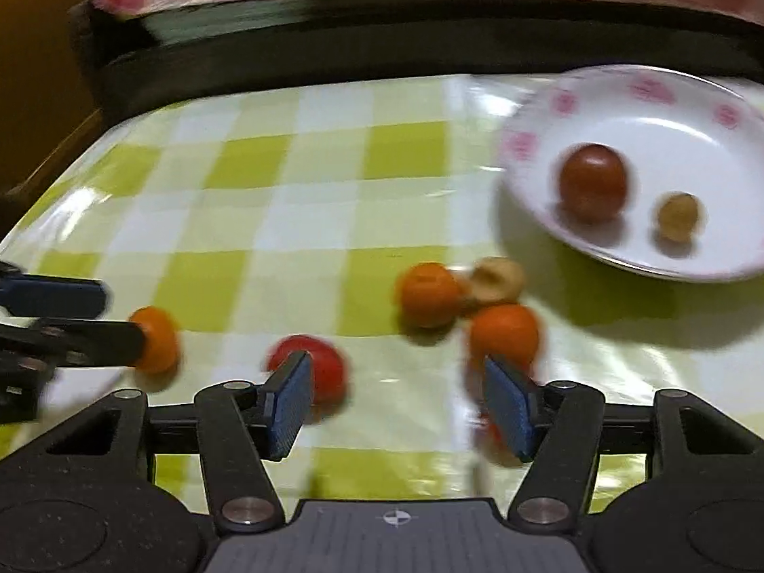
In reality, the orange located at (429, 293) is 0.031 m wide.
